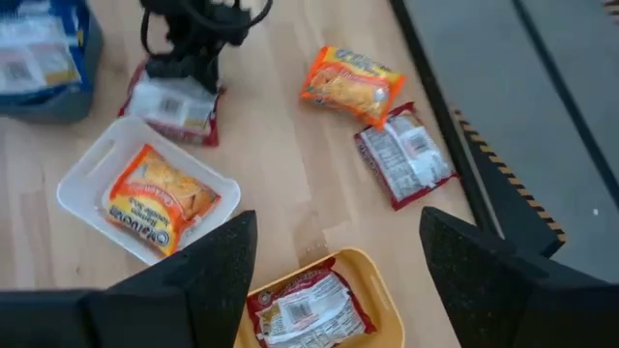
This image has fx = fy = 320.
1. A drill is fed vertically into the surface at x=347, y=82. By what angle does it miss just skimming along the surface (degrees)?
78
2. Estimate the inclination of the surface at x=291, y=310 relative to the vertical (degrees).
85
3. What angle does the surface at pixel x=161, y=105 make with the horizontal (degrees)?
10
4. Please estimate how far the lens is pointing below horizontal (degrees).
75
